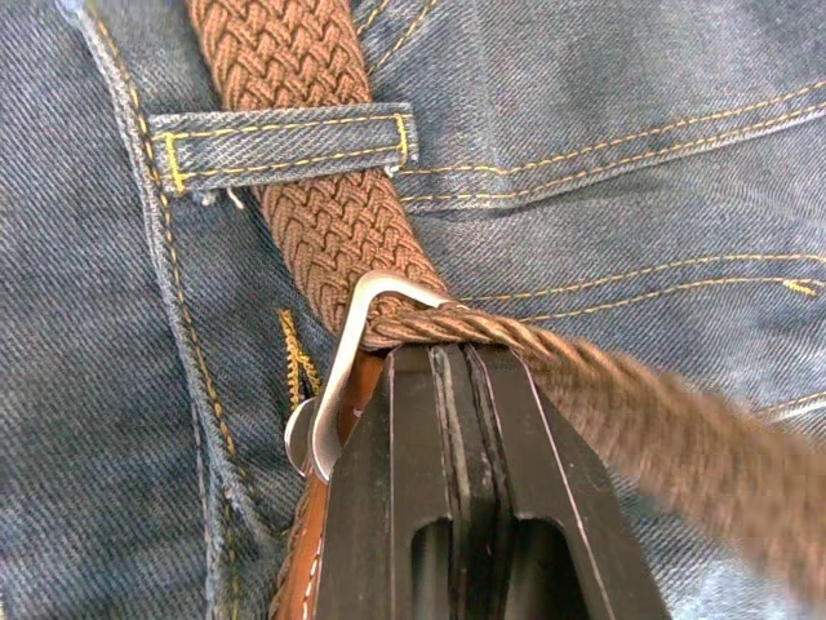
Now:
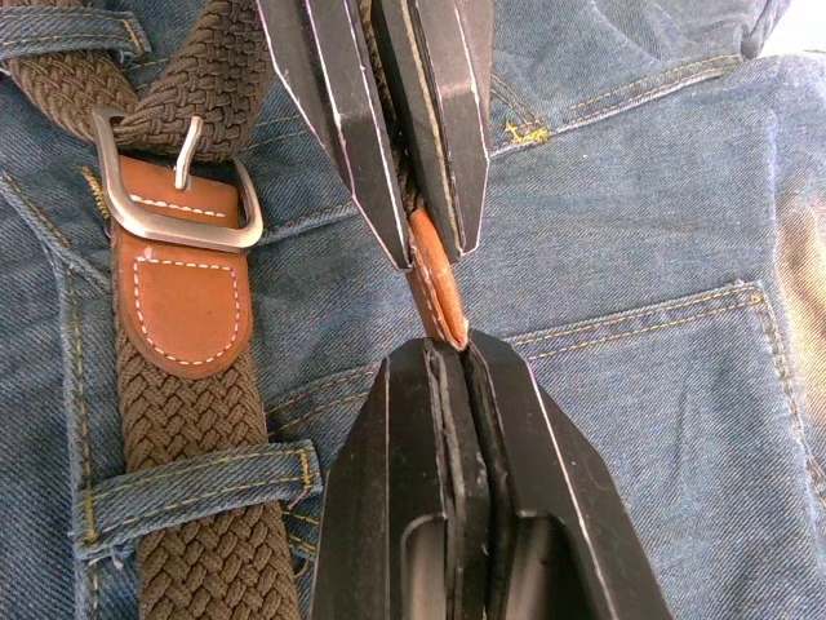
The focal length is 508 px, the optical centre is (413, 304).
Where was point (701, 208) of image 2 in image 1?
out of view
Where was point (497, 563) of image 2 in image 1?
on the gripper
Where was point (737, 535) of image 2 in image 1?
out of view
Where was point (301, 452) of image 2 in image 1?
out of view
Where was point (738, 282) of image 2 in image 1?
out of view
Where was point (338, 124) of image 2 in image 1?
moved
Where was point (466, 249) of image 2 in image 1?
moved
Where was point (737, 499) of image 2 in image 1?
out of view
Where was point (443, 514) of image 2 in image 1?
on the gripper
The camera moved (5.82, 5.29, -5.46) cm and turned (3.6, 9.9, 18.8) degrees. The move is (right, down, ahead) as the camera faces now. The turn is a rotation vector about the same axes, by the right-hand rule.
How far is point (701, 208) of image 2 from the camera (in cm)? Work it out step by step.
In image 1: out of view, so can't triangulate
Estimated depth ≈ 21.7 cm
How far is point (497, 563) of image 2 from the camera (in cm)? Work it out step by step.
In image 1: it moves with the camera, so can't triangulate
Estimated depth ≈ 6.1 cm
